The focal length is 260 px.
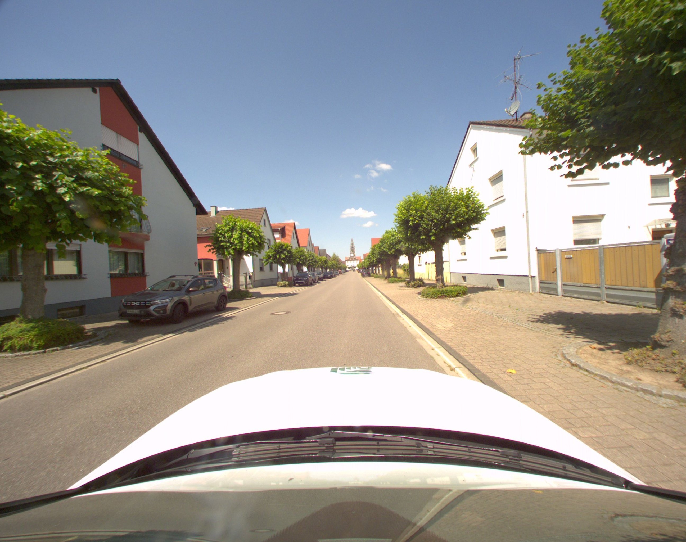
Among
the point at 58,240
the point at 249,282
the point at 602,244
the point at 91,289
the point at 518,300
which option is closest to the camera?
the point at 58,240

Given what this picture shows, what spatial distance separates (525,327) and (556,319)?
1096 millimetres

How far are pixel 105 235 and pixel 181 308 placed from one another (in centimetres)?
301

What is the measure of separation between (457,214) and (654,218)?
793cm

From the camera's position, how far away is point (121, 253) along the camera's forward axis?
12.3 meters

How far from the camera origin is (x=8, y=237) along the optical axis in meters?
5.76

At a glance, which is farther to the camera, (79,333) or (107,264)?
(107,264)

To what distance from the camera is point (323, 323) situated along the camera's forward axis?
7508 millimetres

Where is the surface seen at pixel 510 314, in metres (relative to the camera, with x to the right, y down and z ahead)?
(4.50, 1.22, 7.08)

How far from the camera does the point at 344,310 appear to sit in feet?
31.0

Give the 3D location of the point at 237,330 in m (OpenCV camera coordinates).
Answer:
(-2.98, 1.63, 6.92)

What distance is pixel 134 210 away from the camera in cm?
744

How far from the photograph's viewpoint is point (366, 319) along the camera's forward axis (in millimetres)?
7895

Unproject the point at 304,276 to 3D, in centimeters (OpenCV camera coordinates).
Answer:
(-486, 81, 2889)

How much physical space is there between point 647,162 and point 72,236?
11.5 meters

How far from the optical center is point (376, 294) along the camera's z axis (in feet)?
52.0

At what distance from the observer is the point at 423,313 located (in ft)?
27.0

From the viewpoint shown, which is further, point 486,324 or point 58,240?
point 58,240

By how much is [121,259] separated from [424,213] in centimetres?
1439

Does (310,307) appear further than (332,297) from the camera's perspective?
No

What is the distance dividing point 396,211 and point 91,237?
10.7 meters

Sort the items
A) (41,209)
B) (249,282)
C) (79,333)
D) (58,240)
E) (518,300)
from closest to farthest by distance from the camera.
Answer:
(41,209) → (79,333) → (58,240) → (518,300) → (249,282)

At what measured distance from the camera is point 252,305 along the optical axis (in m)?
12.9
